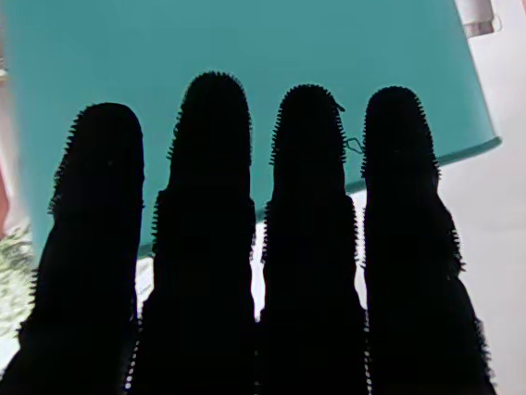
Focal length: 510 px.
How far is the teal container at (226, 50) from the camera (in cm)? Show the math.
Real size ≈ 21.6 cm
Opposite edges: (12, 88), (456, 10)
Apparent size = sqrt((456 - 12)^2 + (88 - 10)^2) = 451 px
Distance = focal length * real size / apparent size = 510 * 21.6 / 451 = 24.4 cm
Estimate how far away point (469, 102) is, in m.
0.264
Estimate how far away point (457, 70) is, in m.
0.265
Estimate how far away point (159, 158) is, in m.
0.206
